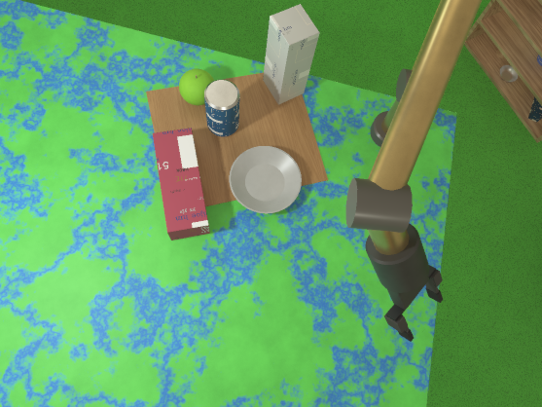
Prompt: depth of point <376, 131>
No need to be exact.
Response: 1016 millimetres.

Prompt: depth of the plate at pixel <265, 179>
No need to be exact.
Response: 992 millimetres.

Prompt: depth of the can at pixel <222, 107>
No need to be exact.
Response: 904 millimetres.

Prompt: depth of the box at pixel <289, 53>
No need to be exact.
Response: 876 millimetres.

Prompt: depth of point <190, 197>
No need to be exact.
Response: 908 millimetres.

